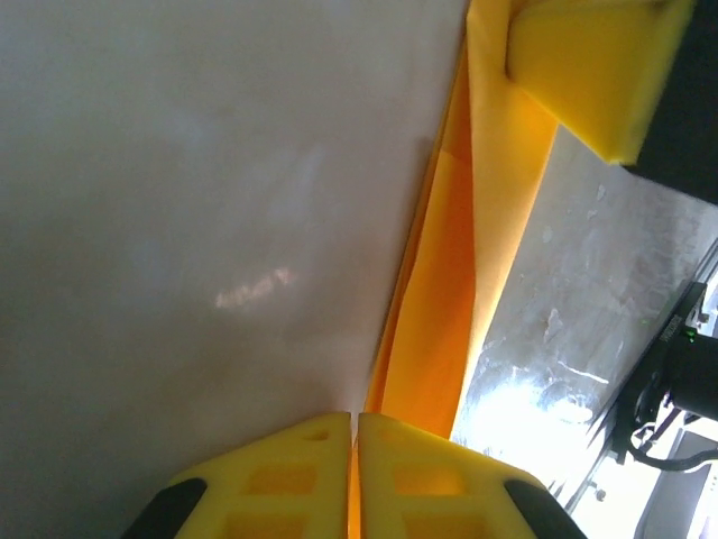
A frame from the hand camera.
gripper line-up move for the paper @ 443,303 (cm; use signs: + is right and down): 2.1, -1.8
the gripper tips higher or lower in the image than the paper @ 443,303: lower
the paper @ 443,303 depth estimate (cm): 10.8
